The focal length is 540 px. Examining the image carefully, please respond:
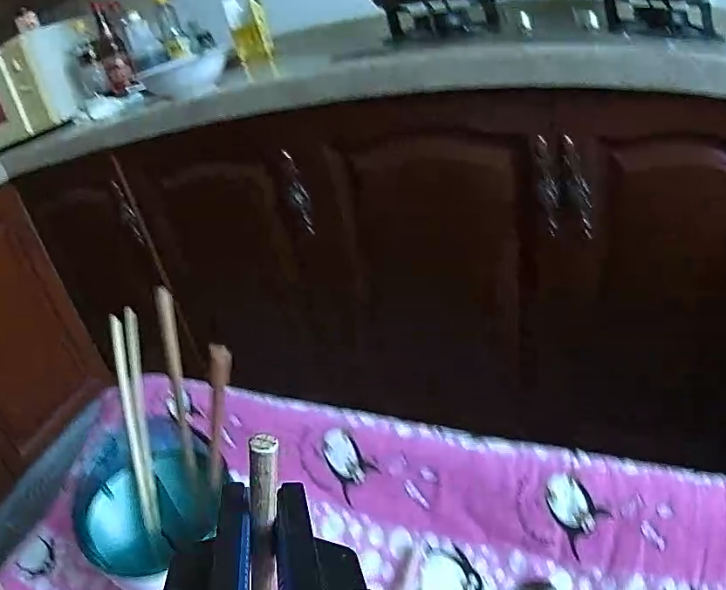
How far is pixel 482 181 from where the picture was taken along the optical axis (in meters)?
0.753

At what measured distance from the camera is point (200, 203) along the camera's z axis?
95.3 cm

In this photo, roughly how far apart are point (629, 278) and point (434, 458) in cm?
50.3

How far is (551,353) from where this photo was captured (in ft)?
2.830

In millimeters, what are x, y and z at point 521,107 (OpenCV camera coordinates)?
(219, -250, 671)

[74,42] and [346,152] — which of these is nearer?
[346,152]

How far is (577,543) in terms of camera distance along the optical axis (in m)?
0.342

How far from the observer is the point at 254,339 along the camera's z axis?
3.639 ft

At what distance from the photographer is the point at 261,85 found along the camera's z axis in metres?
0.764

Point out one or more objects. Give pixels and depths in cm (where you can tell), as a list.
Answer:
- cup (123,531): 34.6 cm
- darker brown chopstick (264,583)

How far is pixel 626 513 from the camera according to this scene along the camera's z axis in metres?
0.336

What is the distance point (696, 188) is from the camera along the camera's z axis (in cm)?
62.8

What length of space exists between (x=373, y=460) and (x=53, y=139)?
3.352ft

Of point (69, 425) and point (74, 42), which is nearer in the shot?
point (74, 42)

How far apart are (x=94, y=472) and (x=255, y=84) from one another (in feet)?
2.080

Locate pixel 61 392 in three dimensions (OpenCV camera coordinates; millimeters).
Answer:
(-804, 251, 1267)

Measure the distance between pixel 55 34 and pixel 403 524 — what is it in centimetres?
142.9

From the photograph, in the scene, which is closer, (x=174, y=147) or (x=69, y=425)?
(x=174, y=147)
